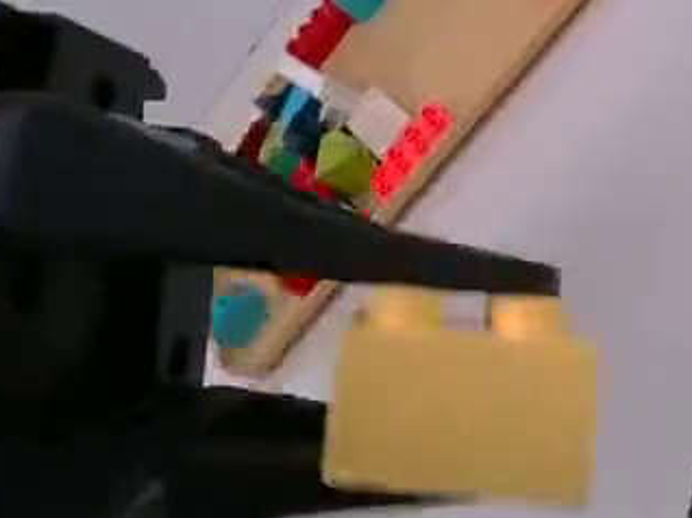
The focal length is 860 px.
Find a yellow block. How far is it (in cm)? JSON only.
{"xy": [445, 410], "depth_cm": 10.3}
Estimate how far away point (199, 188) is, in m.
0.120
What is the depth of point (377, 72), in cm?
60.6
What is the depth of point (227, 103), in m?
0.811
